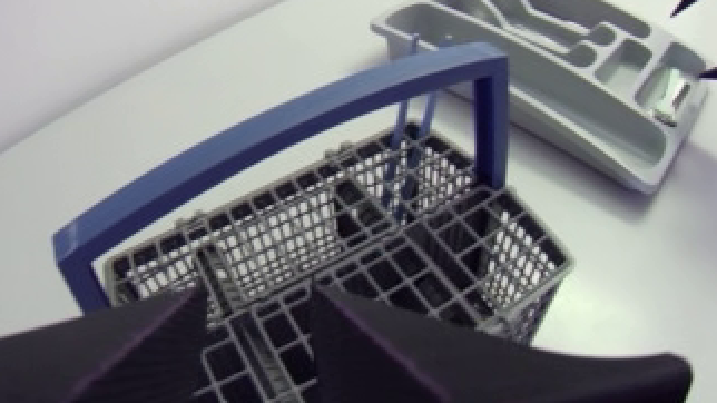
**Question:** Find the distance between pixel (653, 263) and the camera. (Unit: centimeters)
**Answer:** about 37.2 centimeters

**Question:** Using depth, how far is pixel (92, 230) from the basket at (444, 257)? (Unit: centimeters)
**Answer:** about 17.1 centimeters

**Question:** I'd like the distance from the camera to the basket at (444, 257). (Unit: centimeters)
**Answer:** about 25.9 centimeters

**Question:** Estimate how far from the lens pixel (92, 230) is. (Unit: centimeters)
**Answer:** about 16.0 centimeters

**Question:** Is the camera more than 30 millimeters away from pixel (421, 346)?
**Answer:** yes

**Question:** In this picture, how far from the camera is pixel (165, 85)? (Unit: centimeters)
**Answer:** about 60.9 centimeters

